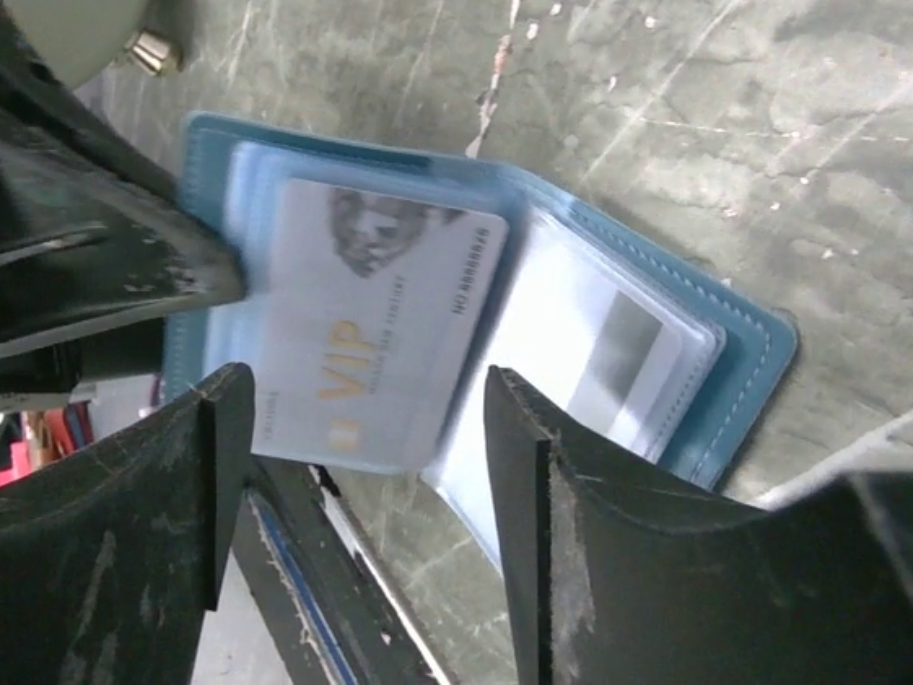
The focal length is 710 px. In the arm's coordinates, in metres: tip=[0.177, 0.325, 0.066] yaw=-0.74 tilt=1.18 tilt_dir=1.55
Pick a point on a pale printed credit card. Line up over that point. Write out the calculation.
Pale printed credit card: pixel (380, 261)
Spot straight below the gripper: (533, 356)
Error right in the image ~ -0.020 m
Error up in the image ~ 0.024 m
Image right, in the arm's axes = (cos(yaw), sin(yaw)) = (cos(-0.74), sin(-0.74)) = (0.738, -0.674)
Image up, in the arm's axes = (-sin(yaw), cos(yaw)) = (0.674, 0.738)
Move = error right * image right + error up * image up = -0.020 * (0.738, -0.674) + 0.024 * (0.674, 0.738) = (0.001, 0.031) m
Goal = tip + move = (0.177, 0.325) + (0.001, 0.031) = (0.178, 0.356) m
Distance to move = sqrt(0.001**2 + 0.031**2) = 0.031 m
Lined up already (within 0.02 m)? 0.031 >= 0.02, so no
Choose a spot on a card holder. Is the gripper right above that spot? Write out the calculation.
Card holder: pixel (715, 342)
Spot straight below the gripper: (533, 356)
Error right in the image ~ 0.046 m
Error up in the image ~ 0.010 m
Image right, in the arm's axes = (cos(yaw), sin(yaw)) = (cos(-0.74), sin(-0.74)) = (0.738, -0.674)
Image up, in the arm's axes = (-sin(yaw), cos(yaw)) = (0.674, 0.738)
Move = error right * image right + error up * image up = 0.046 * (0.738, -0.674) + 0.010 * (0.674, 0.738) = (0.041, -0.024) m
Goal = tip + move = (0.177, 0.325) + (0.041, -0.024) = (0.218, 0.301) m
Distance to move = sqrt(0.041**2 + (-0.024)**2) = 0.048 m
Lined up (within 0.02 m)? 0.048 >= 0.02, so no
